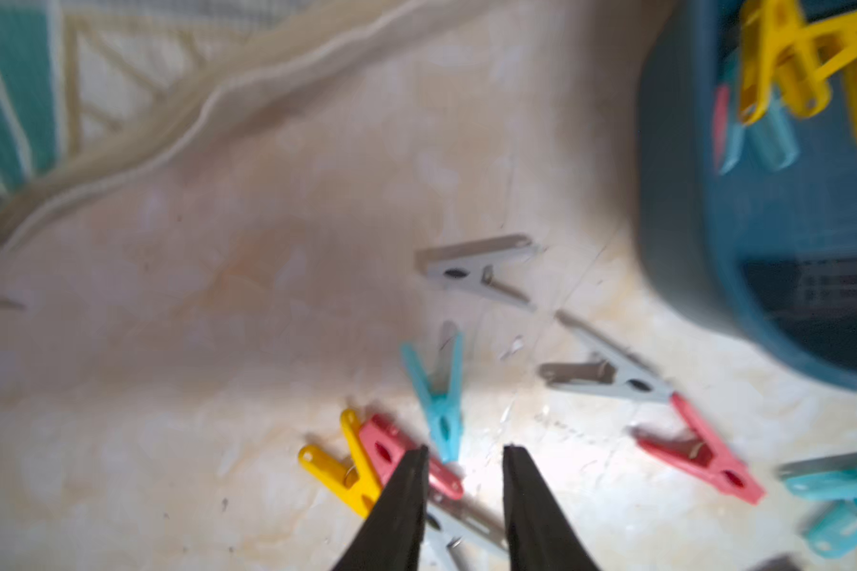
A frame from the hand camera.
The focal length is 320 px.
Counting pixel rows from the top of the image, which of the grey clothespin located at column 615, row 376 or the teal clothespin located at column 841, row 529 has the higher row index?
the teal clothespin
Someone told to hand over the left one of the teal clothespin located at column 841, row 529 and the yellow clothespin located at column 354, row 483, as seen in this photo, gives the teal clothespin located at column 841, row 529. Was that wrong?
yes
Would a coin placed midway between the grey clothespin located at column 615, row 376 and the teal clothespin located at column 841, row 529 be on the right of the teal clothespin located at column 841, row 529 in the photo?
no
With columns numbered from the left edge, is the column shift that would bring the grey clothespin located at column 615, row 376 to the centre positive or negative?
negative
